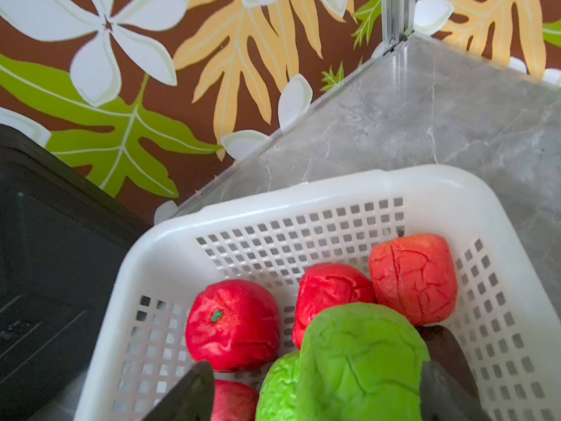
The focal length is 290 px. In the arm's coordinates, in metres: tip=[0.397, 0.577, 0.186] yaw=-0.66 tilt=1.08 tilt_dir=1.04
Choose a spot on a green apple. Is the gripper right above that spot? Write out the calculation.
Green apple: at (363, 378)
Spot straight below the gripper: (360, 405)
Offset right in the picture ≈ 0.014 m
Offset up in the picture ≈ 0.002 m
Picture right, in the arm's axes = (cos(yaw), sin(yaw)) = (cos(-0.66), sin(-0.66)) = (0.790, -0.613)
Picture up, in the arm's axes = (-sin(yaw), cos(yaw)) = (0.613, 0.790)
Move = offset right × picture right + offset up × picture up = 0.014 × (0.790, -0.613) + 0.002 × (0.613, 0.790) = (0.012, -0.007) m
New position = tip + move = (0.397, 0.577) + (0.012, -0.007) = (0.409, 0.570) m
Distance to move = √(0.012² + (-0.007)²) = 0.014 m
Lined up (within 0.02 m)? 0.014 < 0.02, so yes
